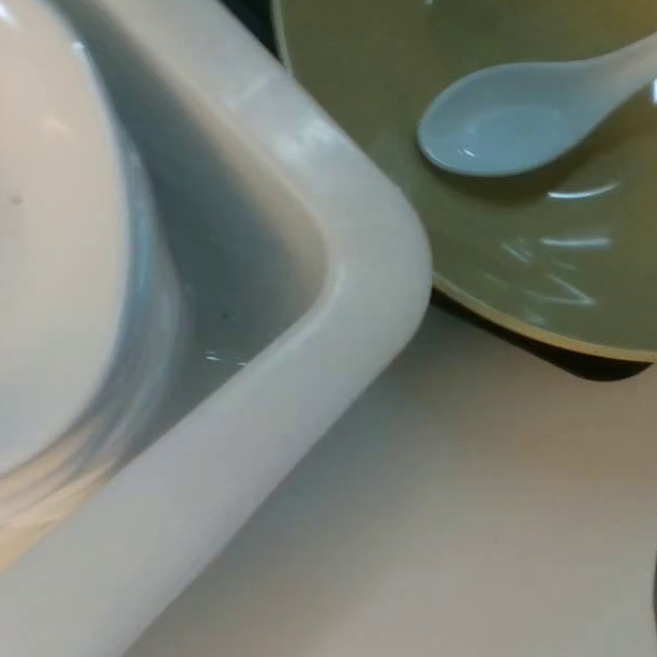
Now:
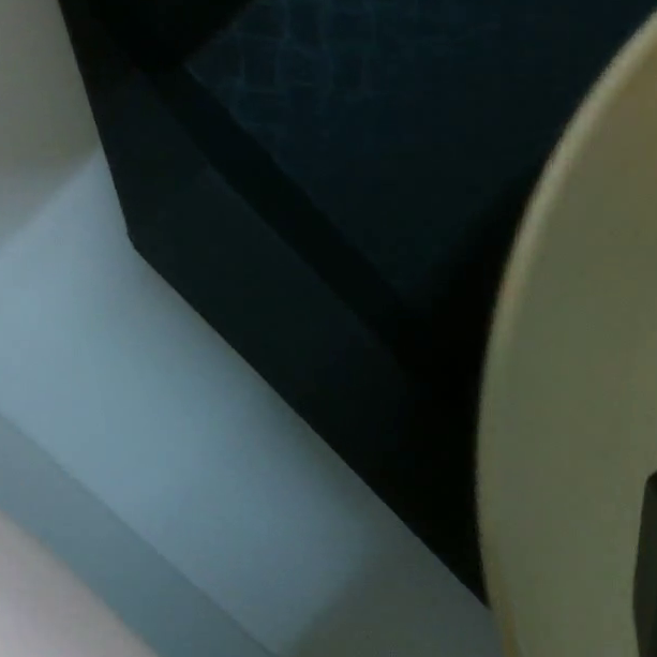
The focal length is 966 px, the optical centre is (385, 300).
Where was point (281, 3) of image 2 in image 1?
out of view
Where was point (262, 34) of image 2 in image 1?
out of view
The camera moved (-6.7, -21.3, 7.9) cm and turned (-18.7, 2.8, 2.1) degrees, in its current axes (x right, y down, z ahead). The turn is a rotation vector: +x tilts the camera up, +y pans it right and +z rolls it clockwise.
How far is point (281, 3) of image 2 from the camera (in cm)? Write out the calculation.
In image 1: out of view, so can't triangulate
Depth ≈ 23.9 cm
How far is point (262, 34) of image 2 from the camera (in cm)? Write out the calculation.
In image 1: out of view, so can't triangulate
Depth ≈ 23.8 cm
